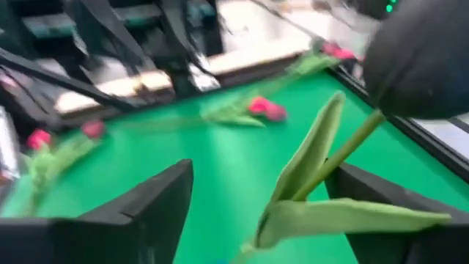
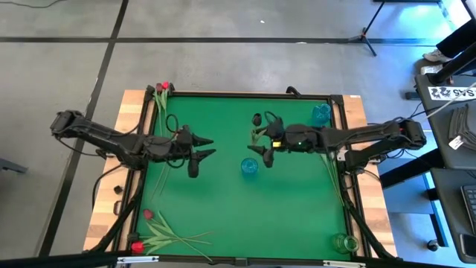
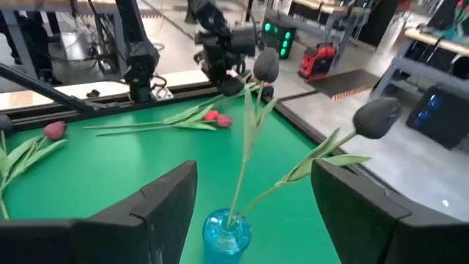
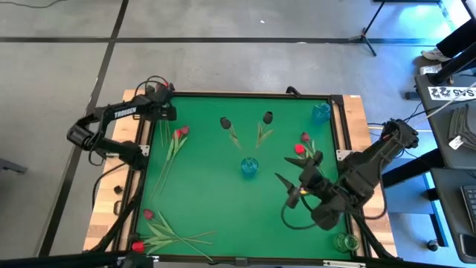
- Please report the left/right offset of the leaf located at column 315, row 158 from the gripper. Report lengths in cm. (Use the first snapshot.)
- Right by 2.2cm.
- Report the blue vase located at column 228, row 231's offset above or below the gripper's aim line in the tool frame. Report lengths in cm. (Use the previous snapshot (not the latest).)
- Down by 18.8cm.
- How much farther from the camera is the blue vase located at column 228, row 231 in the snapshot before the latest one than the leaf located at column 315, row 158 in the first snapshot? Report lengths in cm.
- 22.9cm.
